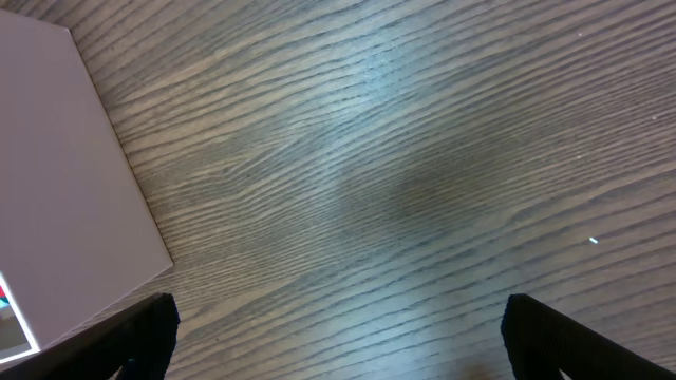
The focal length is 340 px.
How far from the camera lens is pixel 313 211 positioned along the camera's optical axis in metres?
0.236

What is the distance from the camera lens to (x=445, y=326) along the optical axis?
0.236 meters

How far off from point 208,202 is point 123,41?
0.125m

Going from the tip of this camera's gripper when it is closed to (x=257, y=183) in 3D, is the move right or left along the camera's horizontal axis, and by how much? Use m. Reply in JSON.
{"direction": "left", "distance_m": 0.054}

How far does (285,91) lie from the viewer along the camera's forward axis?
0.224 meters

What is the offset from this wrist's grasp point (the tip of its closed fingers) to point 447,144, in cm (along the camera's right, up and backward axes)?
(7.0, 6.3, -11.8)

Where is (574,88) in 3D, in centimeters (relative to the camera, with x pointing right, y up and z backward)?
(13.8, 5.8, -19.6)

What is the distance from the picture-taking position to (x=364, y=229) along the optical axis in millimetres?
232

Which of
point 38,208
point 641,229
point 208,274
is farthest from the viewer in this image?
point 208,274

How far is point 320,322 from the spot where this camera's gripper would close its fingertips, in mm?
169

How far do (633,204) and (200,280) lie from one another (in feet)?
0.962

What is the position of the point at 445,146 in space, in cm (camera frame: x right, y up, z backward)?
(6.9, 2.7, -21.4)

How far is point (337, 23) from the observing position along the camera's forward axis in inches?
8.29

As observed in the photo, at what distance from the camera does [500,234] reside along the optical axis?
21.8cm

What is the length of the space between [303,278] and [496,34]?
199 millimetres

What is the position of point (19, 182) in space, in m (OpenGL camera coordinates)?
(-0.162, 0.003, -0.174)

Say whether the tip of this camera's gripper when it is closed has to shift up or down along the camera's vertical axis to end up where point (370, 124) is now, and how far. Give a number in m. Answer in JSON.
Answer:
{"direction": "up", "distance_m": 0.076}

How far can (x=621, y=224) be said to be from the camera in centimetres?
20.5

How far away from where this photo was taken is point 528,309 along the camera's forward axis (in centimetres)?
8.2

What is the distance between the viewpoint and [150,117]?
24.3 centimetres

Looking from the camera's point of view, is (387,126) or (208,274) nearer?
(387,126)

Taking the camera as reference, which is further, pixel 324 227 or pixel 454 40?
pixel 324 227

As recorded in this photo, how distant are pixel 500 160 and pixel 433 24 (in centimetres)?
9.1

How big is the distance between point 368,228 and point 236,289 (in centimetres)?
11.2

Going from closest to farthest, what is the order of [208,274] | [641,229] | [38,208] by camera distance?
1. [38,208]
2. [641,229]
3. [208,274]

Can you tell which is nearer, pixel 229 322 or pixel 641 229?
pixel 641 229

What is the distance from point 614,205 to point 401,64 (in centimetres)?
15.3
